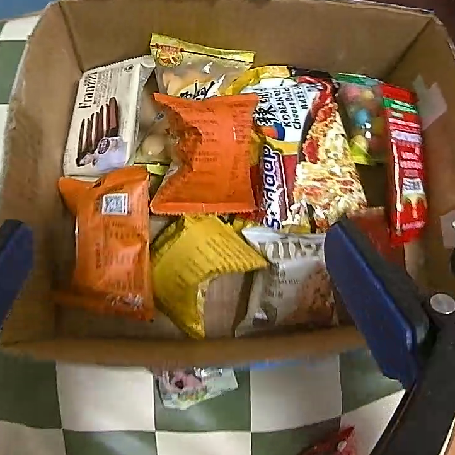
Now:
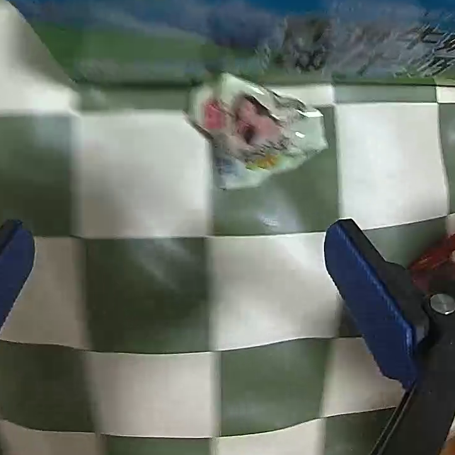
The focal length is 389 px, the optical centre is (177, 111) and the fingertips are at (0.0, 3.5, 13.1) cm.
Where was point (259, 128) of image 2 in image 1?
[187, 382]
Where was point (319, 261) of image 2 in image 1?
[234, 448]
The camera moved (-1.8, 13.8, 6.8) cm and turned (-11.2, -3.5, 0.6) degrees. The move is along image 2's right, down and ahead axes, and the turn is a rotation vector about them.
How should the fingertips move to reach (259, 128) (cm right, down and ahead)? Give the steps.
Match in image 1: (187, 382)
Lens distortion: too large to triangulate
Depth by eye: about 20.1 cm
Right of the camera = (x - centre x) * depth / focal length = (259 - 177) * 20.1 / 389 = 4.2 cm
Down from the camera = (y - centre y) * depth / focal length = (128 - 111) * 20.1 / 389 = 0.9 cm
Offset = (right, down, depth) - fingertips = (4.2, 0.9, 20.1) - (0.0, 3.5, 13.1) = (4.2, -2.6, 7.0) cm
Between the fingers? no
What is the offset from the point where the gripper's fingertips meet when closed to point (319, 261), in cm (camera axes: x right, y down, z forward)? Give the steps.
Match in image 1: (234, 448)
Lens distortion: too large to triangulate
Depth by eye: about 20.0 cm
Right of the camera: about 8.1 cm
Down from the camera: about 8.6 cm
Offset = (right, down, depth) - fingertips = (8.1, 8.6, 20.0) - (0.0, 3.5, 13.1) = (8.1, 5.1, 6.9) cm
Between the fingers? no
